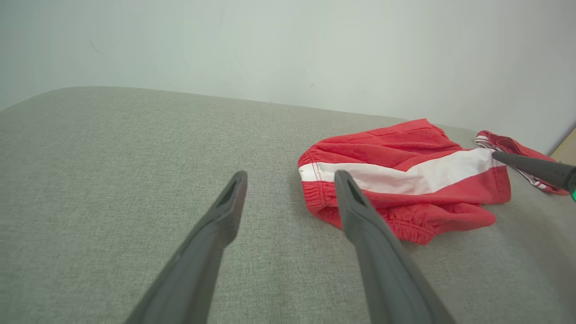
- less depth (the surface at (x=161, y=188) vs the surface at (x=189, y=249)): the surface at (x=189, y=249)
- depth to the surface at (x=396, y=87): 66.3cm
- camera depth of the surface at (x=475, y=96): 71.4cm
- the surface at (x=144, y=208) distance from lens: 18.1cm
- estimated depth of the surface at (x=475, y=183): 26.1cm
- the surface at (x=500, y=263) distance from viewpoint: 20.7cm
